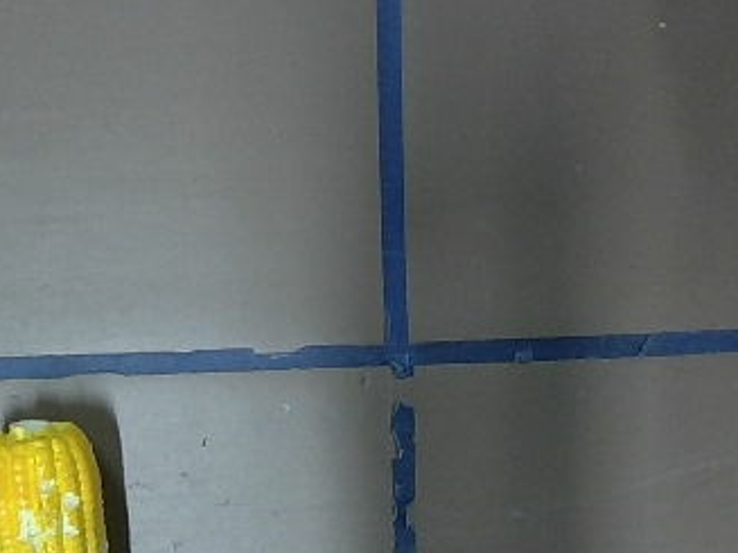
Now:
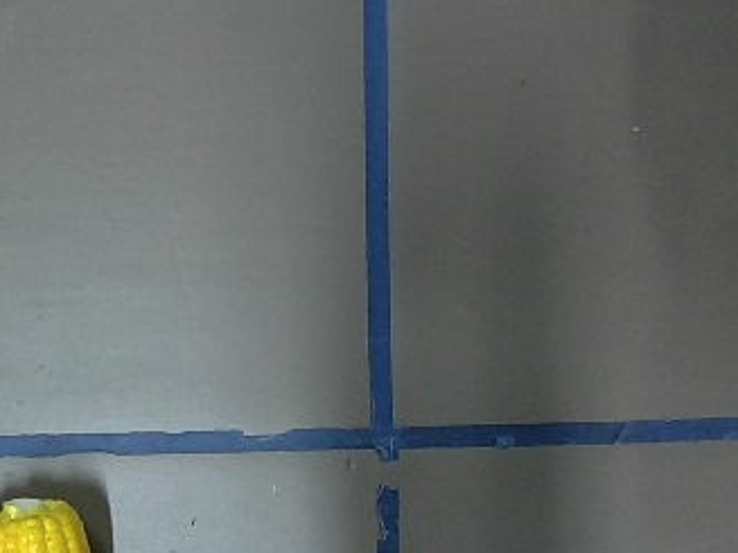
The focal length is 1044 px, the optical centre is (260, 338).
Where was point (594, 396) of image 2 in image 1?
[617, 308]
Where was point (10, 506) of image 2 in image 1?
[16, 428]
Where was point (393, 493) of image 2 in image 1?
[409, 410]
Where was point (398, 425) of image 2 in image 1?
[413, 341]
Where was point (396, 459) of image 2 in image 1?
[411, 376]
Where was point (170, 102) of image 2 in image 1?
[172, 5]
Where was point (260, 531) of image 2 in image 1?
[273, 451]
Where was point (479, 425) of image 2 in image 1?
[497, 339]
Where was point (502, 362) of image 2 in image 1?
[521, 274]
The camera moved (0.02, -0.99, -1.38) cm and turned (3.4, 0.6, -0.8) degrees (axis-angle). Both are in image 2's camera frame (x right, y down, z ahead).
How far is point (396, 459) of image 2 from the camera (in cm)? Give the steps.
Match in image 1: (411, 376)
Lens distortion: small
Corrected for the turn = (411, 376) rotated by (-3.4, -0.6, 0.8) degrees = (399, 440)
Shift in y = 440 - 459 = -19 px
Pixels from centre = 440 - 338 = 102 px
Depth = (focal length · move down - pixels from centre · move ahead) / shift = (1044 · (-0.99) - 102 · (-1.38)) / (-19) = (-1033.56 - (-140.76)) / (-19) = -892.8 / (-19) = 47.0 cm
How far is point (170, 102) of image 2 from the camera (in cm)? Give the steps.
Match in image 1: (172, 5)
Lens distortion: small
Corrected for the turn = (172, 5) rotated by (-3.4, -0.6, 0.8) degrees = (167, 71)
Shift in y = 71 - 102 = -31 px
Pixels from centre = 71 - 338 = -267 px
Depth = (focal length · move down - pixels from centre · move ahead) / shift = (1044 · (-0.99) - (-267) · (-1.38)) / (-31) = (-1033.56 - 368.46) / (-31) = -1402.02 / (-31) = 45.2 cm
